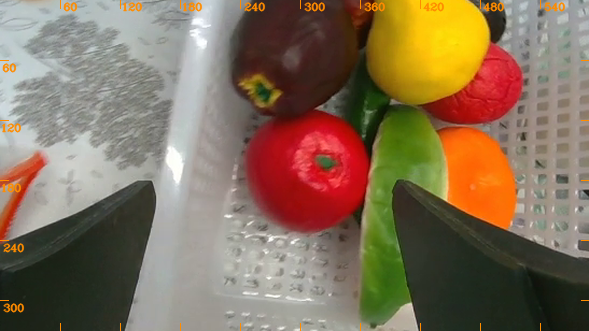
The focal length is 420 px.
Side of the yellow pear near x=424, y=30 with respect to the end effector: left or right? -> right
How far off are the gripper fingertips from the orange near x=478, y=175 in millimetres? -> 183
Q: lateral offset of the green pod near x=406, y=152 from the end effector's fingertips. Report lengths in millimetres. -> 78 right
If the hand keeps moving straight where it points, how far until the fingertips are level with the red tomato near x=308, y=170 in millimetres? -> 56
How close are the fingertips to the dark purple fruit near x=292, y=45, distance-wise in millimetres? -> 96
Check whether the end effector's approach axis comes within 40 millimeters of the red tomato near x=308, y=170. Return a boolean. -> false
